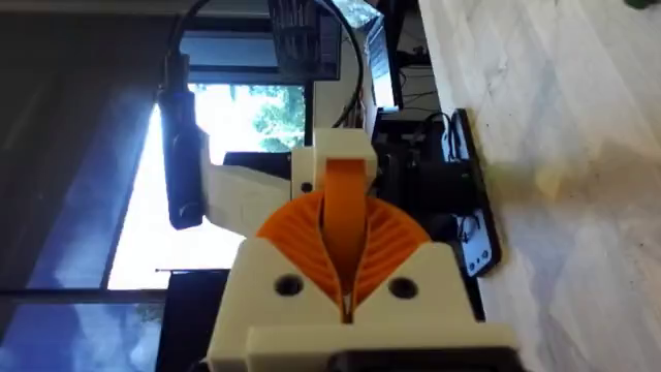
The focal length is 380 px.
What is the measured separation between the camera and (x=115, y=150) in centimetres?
227.9

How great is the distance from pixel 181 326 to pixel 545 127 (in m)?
1.764

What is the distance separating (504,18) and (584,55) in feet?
0.420

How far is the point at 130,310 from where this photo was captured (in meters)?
1.935

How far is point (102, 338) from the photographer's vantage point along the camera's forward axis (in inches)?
74.03

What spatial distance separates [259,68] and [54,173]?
4.583 feet

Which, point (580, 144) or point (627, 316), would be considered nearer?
point (627, 316)

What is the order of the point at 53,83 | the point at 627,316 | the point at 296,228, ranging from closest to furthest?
1. the point at 296,228
2. the point at 627,316
3. the point at 53,83

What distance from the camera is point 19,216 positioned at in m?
2.088

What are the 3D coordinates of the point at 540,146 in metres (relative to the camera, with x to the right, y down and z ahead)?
(0.166, -0.028, 0.304)

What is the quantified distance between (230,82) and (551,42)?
2578 mm

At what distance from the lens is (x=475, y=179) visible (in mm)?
408

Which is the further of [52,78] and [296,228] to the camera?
[52,78]

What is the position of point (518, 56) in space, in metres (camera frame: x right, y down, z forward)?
(0.164, -0.111, 0.336)

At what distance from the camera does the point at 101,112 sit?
237.1cm

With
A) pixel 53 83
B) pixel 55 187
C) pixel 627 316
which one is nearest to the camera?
pixel 627 316

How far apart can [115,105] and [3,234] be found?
3.060ft

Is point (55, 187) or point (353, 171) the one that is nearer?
point (353, 171)

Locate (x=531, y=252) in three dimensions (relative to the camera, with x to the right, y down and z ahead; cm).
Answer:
(16.6, 6.1, 31.8)

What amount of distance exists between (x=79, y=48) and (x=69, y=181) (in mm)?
992

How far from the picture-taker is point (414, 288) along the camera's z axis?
0.118 metres

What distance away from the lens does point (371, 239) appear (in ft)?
0.461

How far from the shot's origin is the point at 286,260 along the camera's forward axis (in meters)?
0.125
